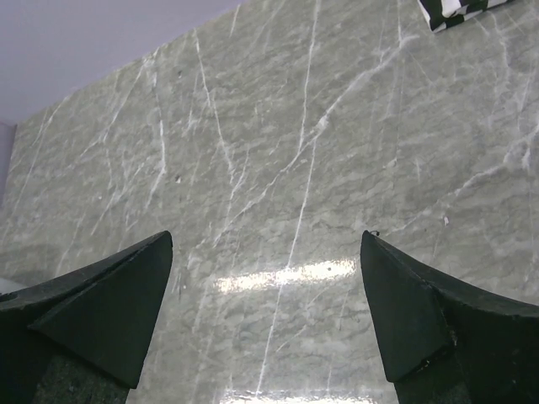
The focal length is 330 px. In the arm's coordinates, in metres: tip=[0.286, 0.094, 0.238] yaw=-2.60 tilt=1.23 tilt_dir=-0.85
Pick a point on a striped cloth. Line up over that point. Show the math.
Striped cloth: pixel (442, 14)
Where the gripper would land: (373, 279)
Error right in the image ≈ 0.105 m
Error up in the image ≈ 0.283 m
Image right, in the arm's axes = (cos(yaw), sin(yaw)) = (cos(-2.60), sin(-2.60)) = (-0.857, -0.516)
Image up, in the arm's axes = (-sin(yaw), cos(yaw)) = (0.516, -0.857)
Move = error right * image right + error up * image up = 0.105 * (-0.857, -0.516) + 0.283 * (0.516, -0.857) = (0.056, -0.297) m
Goal = tip + move = (0.286, 0.094) + (0.056, -0.297) = (0.342, -0.203) m
Distance to move = sqrt(0.056^2 + (-0.297)^2) = 0.302 m
Lined up already (within 0.02 m)? 0.302 >= 0.02, so no
